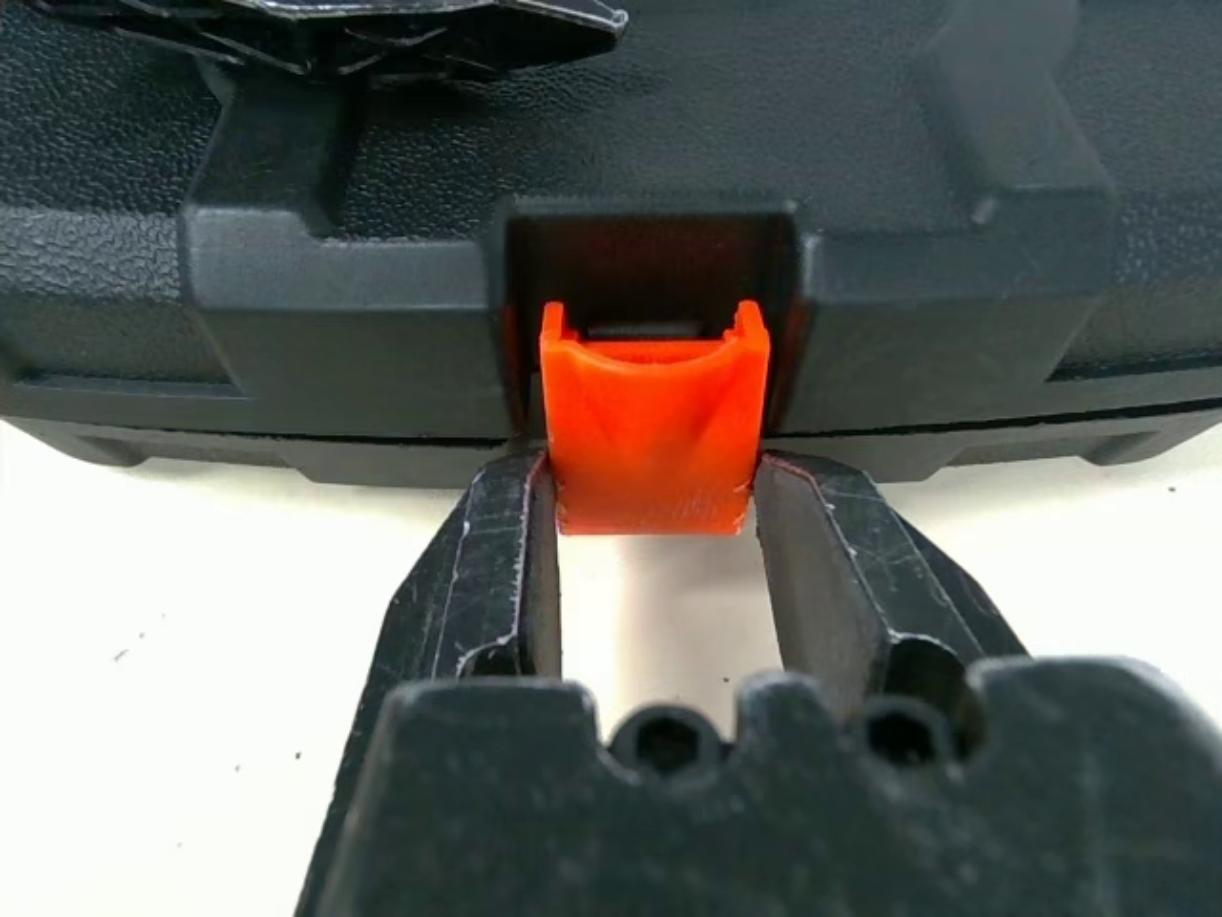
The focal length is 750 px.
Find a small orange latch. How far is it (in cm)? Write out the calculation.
Location: (652, 419)
Endpoints: (547, 418), (760, 418)
Span in pixels = 760 - 547 = 213 px
Actual span: about 2.8 cm
Depth = focal length * actual span / span in pixels = 750 * 2.8 / 213 = 9.9 cm
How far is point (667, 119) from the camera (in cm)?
10.0
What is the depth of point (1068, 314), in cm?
9.1
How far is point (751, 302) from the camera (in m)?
0.10
